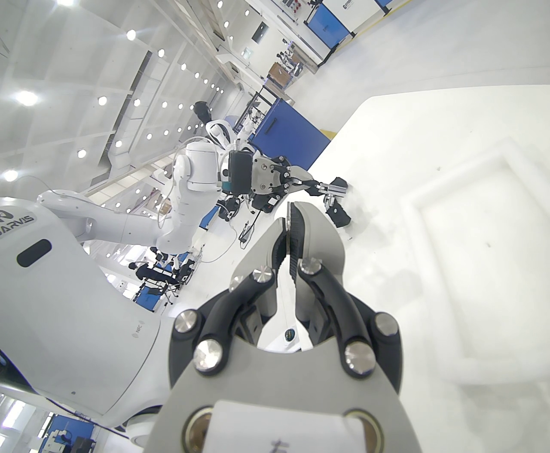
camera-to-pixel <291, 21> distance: 449.0 centimeters
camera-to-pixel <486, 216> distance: 26.6 centimeters
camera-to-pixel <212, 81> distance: 577.0 centimeters
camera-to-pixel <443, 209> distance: 31.7 centimeters
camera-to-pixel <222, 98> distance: 581.9 centimeters
